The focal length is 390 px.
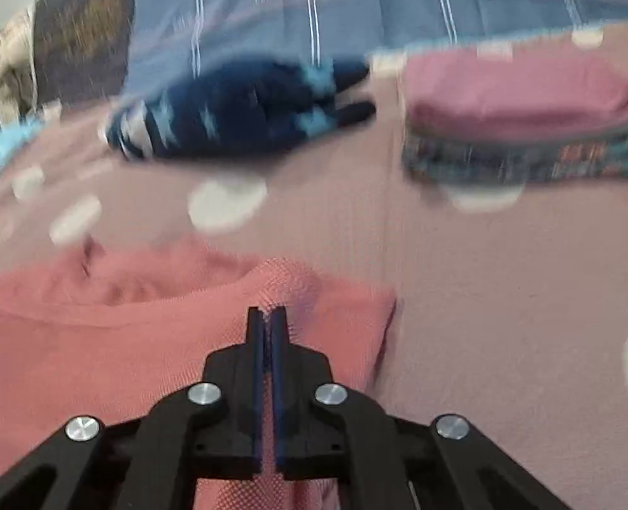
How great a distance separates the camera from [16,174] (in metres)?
0.580

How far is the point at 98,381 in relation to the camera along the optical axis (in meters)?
0.186

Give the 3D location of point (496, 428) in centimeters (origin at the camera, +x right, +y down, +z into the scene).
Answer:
(8.2, 7.7, 14.7)

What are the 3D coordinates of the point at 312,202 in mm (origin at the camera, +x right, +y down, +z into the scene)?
(-1, -39, 290)

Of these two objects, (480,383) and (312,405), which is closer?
(312,405)

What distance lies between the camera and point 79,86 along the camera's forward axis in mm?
971

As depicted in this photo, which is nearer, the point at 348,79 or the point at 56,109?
the point at 348,79

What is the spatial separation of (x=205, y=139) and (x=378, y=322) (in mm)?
242

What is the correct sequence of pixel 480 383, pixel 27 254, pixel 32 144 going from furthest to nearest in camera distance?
pixel 32 144 > pixel 27 254 > pixel 480 383

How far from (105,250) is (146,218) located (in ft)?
0.157

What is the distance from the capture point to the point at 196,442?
0.227 feet

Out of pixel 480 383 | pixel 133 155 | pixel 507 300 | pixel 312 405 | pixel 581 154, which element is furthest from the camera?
pixel 133 155

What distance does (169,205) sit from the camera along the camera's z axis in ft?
1.092

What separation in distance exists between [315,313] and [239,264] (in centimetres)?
7.5

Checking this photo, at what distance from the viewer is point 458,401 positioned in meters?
0.162

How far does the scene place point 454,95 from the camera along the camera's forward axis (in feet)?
0.801

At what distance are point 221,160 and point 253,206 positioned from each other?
92mm

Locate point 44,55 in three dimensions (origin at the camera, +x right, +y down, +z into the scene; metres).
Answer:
(-0.900, -0.668, 0.963)

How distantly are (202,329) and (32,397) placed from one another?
0.126m

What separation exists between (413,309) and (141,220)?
0.250 metres

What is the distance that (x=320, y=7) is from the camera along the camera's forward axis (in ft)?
2.453

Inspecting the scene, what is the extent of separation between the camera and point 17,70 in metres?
0.970

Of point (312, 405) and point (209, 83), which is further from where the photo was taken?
point (209, 83)
